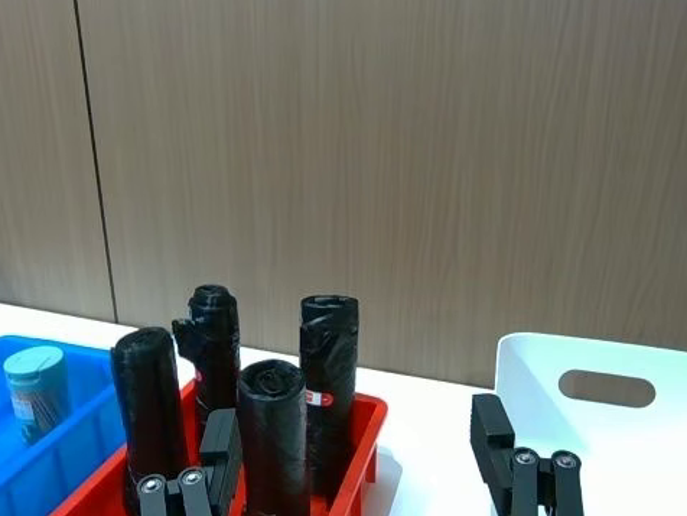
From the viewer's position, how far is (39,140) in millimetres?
711

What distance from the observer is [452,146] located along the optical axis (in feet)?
1.845

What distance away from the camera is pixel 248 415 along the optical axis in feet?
1.096

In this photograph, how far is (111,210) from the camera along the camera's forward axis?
2.337ft

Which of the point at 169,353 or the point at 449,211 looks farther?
the point at 449,211

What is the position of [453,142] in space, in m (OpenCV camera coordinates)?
(0.110, -0.115, 0.561)

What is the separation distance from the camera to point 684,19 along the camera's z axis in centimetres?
46.7

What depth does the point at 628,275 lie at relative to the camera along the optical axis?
552mm

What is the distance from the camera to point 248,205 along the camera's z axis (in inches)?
25.70

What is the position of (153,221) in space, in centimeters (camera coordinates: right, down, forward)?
(-23.4, -4.5, 69.9)

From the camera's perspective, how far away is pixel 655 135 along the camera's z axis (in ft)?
1.650

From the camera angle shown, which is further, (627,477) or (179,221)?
(179,221)

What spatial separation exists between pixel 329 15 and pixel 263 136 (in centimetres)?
14.6

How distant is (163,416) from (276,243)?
0.301 meters

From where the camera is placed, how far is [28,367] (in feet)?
1.645

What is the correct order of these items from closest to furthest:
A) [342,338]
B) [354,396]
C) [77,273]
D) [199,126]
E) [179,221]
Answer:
[342,338], [354,396], [199,126], [179,221], [77,273]

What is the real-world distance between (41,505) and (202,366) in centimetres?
15.7

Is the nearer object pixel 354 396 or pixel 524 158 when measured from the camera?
pixel 354 396

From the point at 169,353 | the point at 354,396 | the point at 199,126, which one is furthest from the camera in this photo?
the point at 199,126

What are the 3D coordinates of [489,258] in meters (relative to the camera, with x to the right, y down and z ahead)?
(0.152, 0.000, 0.589)

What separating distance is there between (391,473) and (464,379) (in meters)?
0.173

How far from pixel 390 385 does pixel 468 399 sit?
8.7 centimetres

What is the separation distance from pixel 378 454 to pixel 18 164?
0.585m
